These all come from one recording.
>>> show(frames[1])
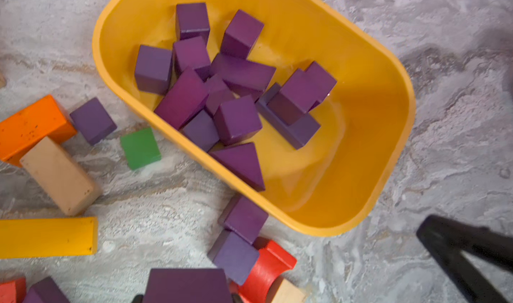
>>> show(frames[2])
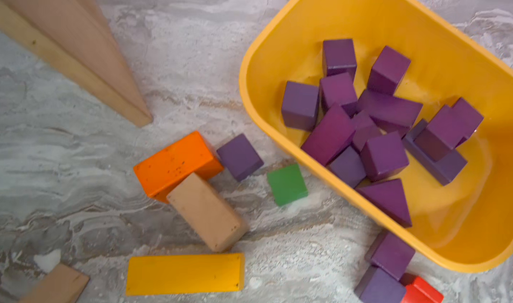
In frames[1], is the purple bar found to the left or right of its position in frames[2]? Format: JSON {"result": "left"}
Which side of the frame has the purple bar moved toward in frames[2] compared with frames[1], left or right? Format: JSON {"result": "right"}
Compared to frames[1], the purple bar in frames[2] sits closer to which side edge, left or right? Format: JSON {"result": "right"}
